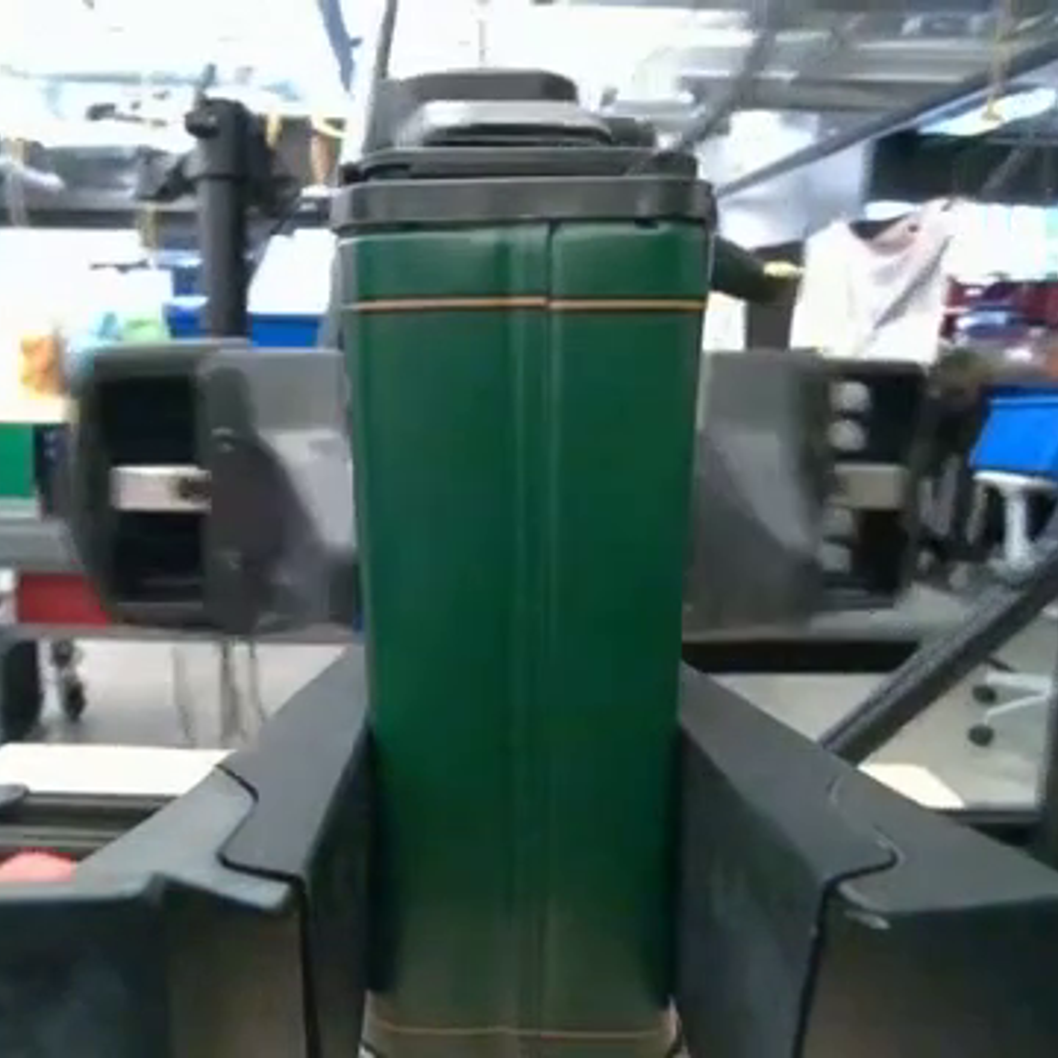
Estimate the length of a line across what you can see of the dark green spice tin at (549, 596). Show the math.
Real size ≈ 2.7 cm
Edges: (363, 589), (681, 601)
Size in pixels = sqrt((681 - 363)^2 + (601 - 589)^2) = 318 px
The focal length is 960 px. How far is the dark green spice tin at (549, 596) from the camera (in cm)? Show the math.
Distance = focal length * real size / size in pixels = 960 * 2.7 / 318 = 8.2 cm
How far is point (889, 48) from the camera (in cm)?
432.0
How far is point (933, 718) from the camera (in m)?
2.795
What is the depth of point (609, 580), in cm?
7.9
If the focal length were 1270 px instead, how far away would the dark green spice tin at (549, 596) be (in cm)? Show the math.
Distance = focal length * real size / size in pixels = 1270 * 2.7 / 318 = 10.8 cm
